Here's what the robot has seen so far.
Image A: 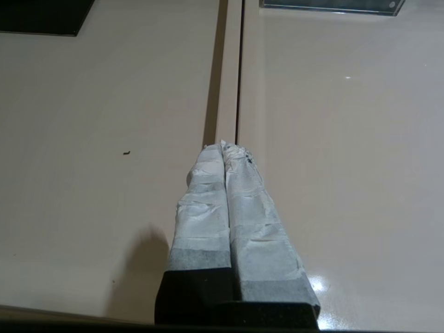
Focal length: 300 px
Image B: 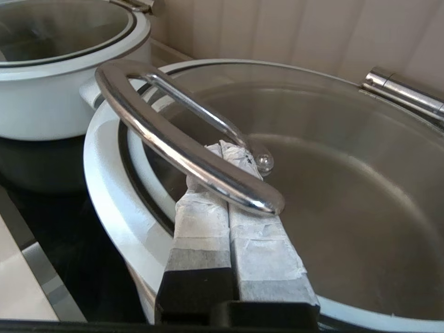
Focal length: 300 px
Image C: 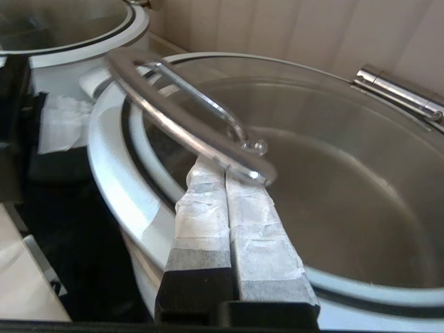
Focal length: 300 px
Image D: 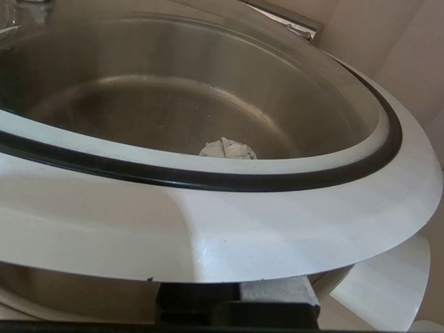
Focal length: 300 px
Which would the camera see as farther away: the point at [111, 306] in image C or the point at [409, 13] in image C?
From the camera's viewpoint, the farther of the point at [111, 306] in image C and the point at [409, 13] in image C is the point at [409, 13] in image C.

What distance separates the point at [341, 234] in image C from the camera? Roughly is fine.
Along the camera's viewing axis, the point at [341, 234] in image C is 29 centimetres out.

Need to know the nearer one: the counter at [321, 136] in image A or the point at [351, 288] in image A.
The counter at [321, 136] in image A and the point at [351, 288] in image A differ in depth, and the closer of them is the point at [351, 288] in image A.

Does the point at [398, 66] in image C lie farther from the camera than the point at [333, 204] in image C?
yes

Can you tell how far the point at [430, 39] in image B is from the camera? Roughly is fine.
The camera sees the point at [430, 39] in image B at a depth of 33 centimetres.

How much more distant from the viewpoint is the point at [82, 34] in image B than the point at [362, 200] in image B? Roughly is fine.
Along the optical axis, the point at [82, 34] in image B is offset behind the point at [362, 200] in image B by 24 centimetres.

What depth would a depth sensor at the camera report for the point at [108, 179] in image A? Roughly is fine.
The camera's distance to the point at [108, 179] in image A comes out to 23 centimetres.

